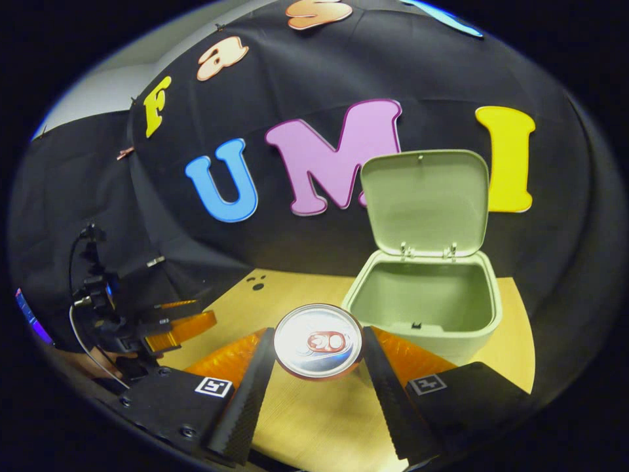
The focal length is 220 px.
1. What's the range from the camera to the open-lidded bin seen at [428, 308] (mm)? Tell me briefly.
Roughly 372 mm from the viewpoint.
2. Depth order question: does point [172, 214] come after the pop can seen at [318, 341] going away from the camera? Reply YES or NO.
YES
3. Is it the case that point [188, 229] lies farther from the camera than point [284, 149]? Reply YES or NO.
YES
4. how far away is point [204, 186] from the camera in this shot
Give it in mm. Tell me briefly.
It's about 627 mm away.
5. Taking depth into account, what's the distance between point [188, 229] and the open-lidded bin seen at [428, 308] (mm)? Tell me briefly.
About 921 mm.
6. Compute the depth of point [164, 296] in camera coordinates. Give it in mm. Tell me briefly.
About 761 mm.
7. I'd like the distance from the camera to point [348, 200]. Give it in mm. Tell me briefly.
Roughly 511 mm.
